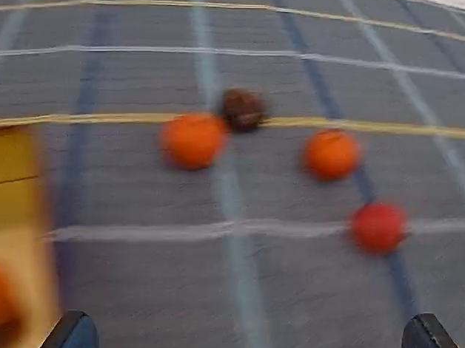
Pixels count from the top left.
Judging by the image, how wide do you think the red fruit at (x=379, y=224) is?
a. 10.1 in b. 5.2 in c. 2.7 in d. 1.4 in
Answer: d
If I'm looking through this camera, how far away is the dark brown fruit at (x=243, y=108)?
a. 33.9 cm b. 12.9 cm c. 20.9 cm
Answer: a
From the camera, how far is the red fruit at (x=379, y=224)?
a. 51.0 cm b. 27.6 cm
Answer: b
